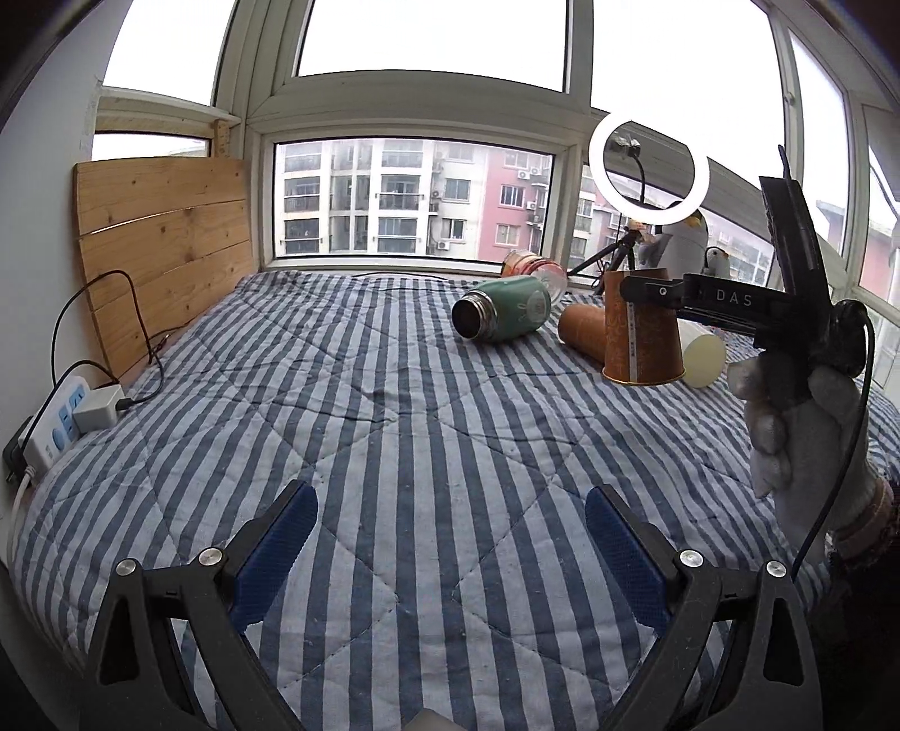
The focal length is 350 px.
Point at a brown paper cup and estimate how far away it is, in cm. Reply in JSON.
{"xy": [642, 333], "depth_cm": 21.9}
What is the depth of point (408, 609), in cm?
14.0
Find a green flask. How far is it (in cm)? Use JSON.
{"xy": [507, 308], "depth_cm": 38.1}
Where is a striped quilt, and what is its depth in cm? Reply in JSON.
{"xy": [451, 585], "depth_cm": 15.4}
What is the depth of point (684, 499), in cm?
20.5
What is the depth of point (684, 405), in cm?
32.3
